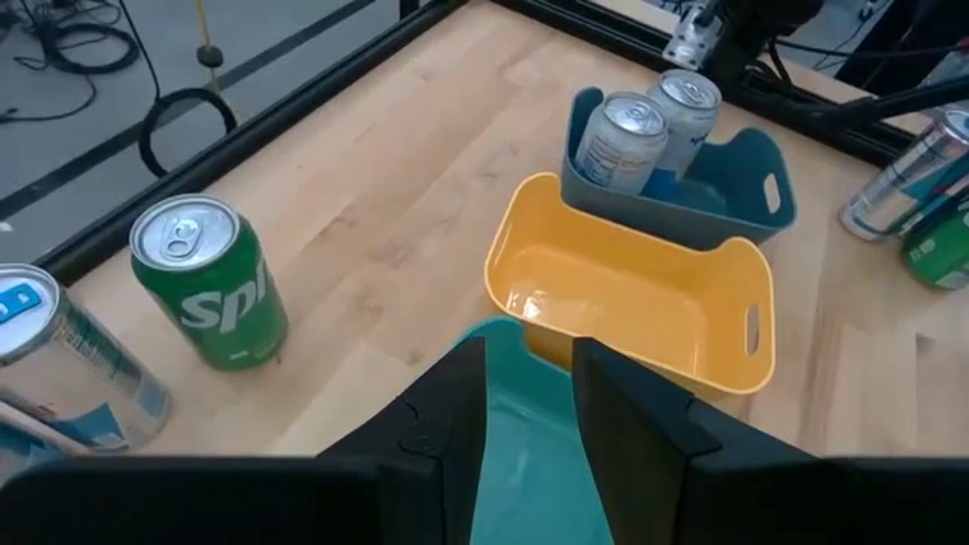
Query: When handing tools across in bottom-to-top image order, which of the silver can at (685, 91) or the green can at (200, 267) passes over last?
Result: The silver can
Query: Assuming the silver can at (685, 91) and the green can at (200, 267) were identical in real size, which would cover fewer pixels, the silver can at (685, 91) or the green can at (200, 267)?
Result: The silver can
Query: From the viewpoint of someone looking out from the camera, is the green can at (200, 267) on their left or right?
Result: Left
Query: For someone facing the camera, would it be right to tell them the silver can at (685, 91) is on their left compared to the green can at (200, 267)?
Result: Yes
